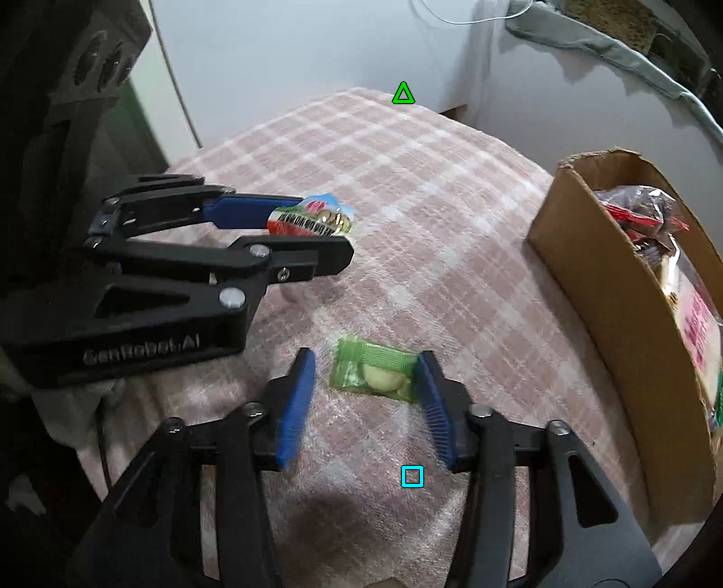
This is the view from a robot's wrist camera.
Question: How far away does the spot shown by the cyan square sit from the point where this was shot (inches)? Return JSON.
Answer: {"estimate_in": 3.9}

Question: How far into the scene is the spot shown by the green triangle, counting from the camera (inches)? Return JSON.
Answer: {"estimate_in": 16.3}

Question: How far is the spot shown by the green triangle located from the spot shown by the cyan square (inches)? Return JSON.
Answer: {"estimate_in": 21.2}

